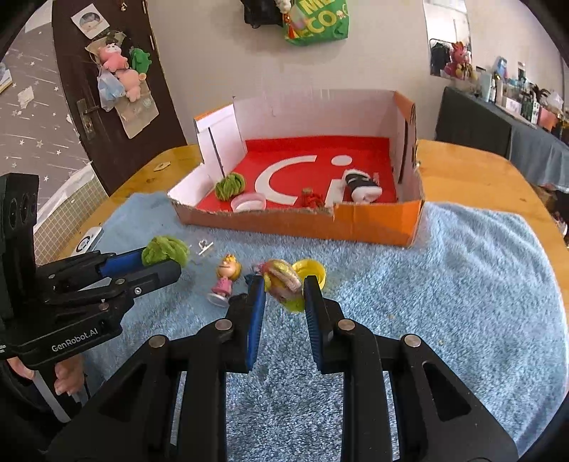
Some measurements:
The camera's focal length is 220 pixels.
Query: Depth estimate for the spot at (x=117, y=361), please. Answer in centimetres. Format: JSON
Result: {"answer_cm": 13.2}
Query: Camera-to-spot at (x=211, y=290) range, in centimetres? Format: JSON
Result: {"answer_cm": 18.0}
Query: Which is nearest the camera out of the spot at (x=240, y=207) and the spot at (x=177, y=98)? Format: JSON
Result: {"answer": "spot at (x=240, y=207)"}
Query: Give the depth of the spot at (x=370, y=356) relative to the camera. Answer in centimetres. Format: JSON
Result: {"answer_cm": 5.8}
